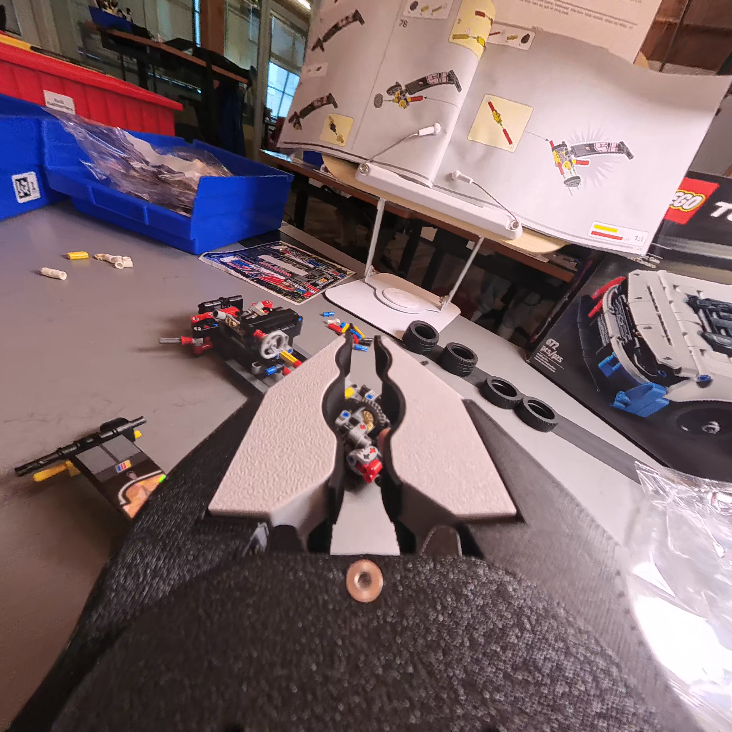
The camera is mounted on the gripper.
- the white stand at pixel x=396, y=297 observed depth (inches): 19.3
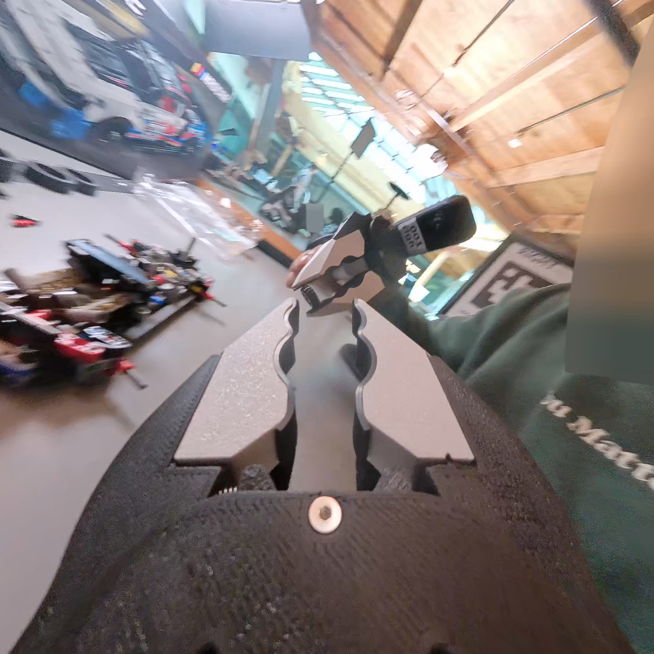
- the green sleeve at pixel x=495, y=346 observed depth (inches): 14.7
